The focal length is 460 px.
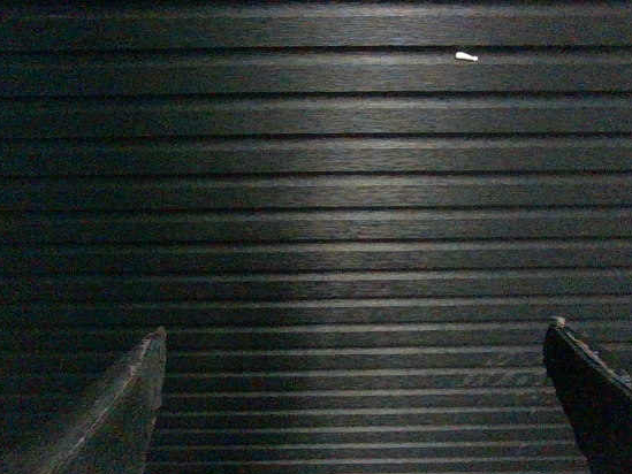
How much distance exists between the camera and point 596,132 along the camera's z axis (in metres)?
0.266

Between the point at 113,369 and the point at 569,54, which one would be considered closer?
the point at 113,369

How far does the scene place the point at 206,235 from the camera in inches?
11.41

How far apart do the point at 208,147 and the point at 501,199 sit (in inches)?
6.95

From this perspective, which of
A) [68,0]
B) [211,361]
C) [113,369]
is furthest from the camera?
[211,361]

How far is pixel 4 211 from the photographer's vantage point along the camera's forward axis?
0.278 meters

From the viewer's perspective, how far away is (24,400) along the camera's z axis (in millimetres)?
345

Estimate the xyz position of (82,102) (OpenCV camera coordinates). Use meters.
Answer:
(-0.126, -0.072, 0.246)

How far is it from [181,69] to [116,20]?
38 millimetres

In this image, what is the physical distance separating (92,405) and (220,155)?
20.2 centimetres

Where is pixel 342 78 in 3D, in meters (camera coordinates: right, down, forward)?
(0.014, -0.084, 0.244)

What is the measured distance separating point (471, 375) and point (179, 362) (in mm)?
222

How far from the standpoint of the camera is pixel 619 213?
0.290 meters

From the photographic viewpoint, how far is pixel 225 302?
0.318m

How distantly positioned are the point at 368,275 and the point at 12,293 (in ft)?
0.791

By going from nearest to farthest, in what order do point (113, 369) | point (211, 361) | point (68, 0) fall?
point (113, 369)
point (68, 0)
point (211, 361)

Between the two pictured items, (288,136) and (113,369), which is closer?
(113,369)

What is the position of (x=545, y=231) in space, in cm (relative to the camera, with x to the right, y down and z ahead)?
(14.5, -0.3, 29.5)

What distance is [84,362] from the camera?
336mm

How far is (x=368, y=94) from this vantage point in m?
0.252

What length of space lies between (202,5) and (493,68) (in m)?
0.152

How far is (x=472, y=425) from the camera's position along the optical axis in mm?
379
